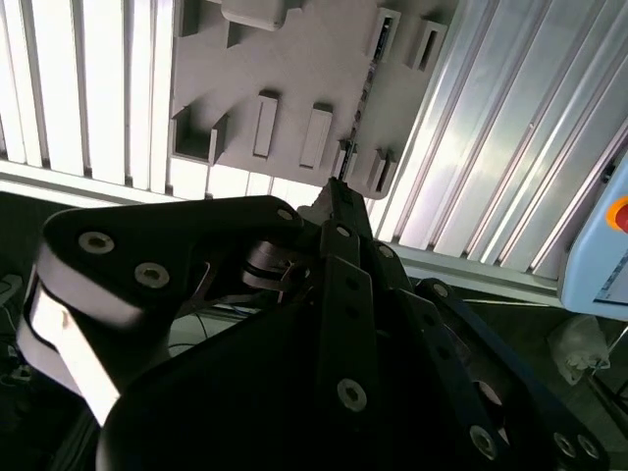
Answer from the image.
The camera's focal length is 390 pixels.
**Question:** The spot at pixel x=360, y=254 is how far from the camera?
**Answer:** 12.3 centimetres

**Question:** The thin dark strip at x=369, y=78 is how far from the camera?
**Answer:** 31.7 centimetres

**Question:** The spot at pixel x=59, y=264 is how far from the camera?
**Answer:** 7.1 centimetres

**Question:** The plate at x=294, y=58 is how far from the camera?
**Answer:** 31.5 centimetres

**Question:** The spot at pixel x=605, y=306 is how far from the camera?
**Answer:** 40.8 centimetres

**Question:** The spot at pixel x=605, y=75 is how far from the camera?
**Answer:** 32.4 centimetres

